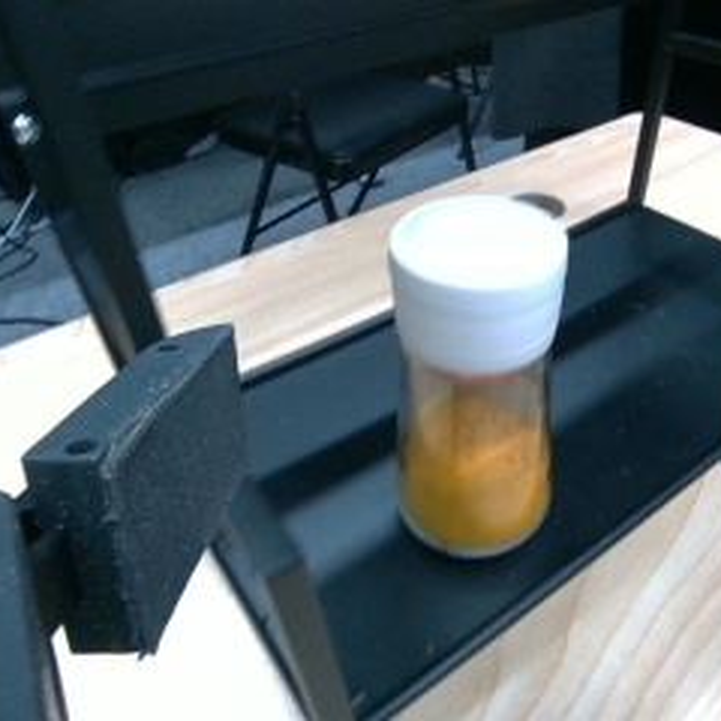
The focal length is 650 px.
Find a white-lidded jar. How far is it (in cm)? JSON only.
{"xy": [476, 253], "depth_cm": 19.6}
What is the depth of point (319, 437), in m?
0.330
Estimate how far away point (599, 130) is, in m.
0.665
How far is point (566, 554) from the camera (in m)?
0.273
